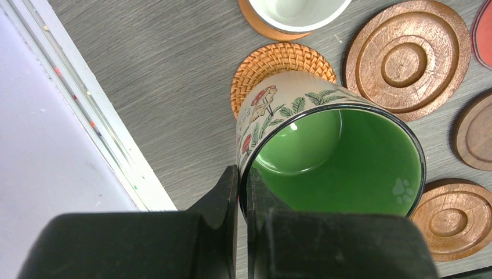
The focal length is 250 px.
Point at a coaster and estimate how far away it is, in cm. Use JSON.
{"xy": [409, 55], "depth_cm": 23.1}
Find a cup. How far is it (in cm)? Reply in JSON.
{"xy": [333, 151], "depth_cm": 20.2}
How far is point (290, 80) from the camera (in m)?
0.17
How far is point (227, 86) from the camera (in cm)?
25.9
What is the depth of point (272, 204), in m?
0.09
